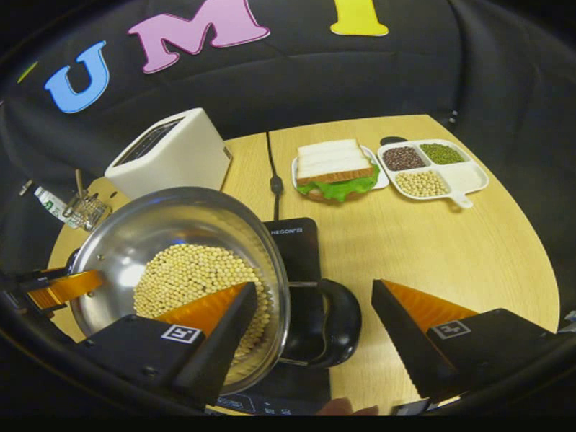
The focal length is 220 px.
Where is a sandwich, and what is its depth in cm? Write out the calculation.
Pixel: (337, 172)
Edges: (295, 177), (376, 165)
Span in the image = sqrt((376 - 295)^2 + (177 - 165)^2) = 82 px
True span: about 10.7 cm
Distance from the camera = focal length * true span / span in the image = 220 * 10.7 / 82 = 28.7 cm
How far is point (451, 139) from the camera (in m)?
0.358
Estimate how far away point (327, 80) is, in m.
0.465
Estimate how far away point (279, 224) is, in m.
0.237
